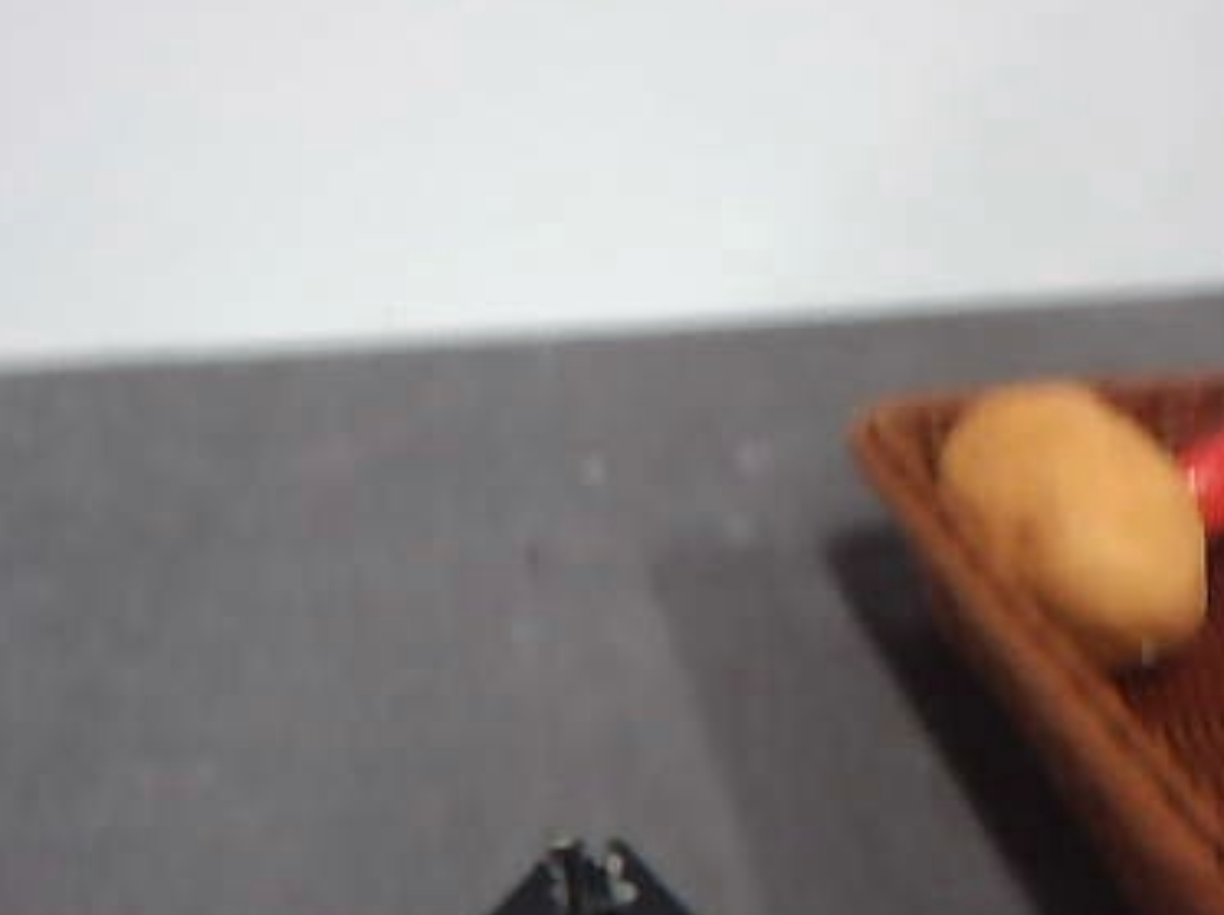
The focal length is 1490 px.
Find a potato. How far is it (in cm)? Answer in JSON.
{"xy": [1064, 490], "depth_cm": 39.1}
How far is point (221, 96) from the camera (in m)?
0.69
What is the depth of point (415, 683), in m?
0.45
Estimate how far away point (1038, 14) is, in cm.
70.9
